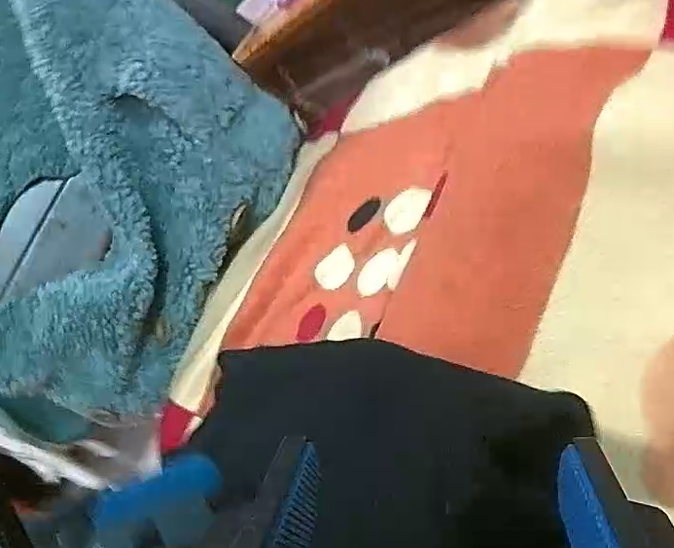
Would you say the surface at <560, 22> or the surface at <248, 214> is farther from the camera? surface at <248, 214>
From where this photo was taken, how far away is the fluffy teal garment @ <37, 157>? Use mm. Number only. 547
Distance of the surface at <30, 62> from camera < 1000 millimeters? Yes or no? yes
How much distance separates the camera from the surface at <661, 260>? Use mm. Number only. 183
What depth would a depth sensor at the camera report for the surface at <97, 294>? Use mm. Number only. 487
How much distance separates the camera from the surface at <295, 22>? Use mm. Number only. 1183
